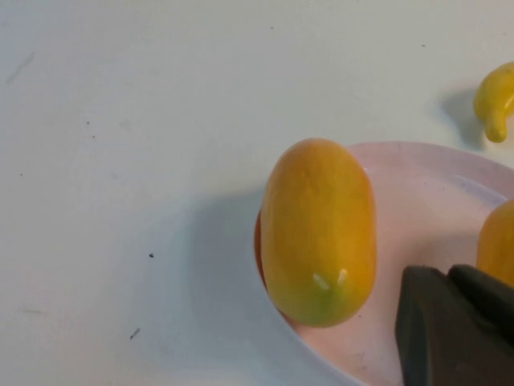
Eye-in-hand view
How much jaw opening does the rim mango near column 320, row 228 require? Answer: Around 5.0 cm
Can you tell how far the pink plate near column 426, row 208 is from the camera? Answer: Around 30.3 cm
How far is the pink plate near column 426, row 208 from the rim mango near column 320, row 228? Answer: Around 13.4 cm
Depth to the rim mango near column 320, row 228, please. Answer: Around 19.6 cm
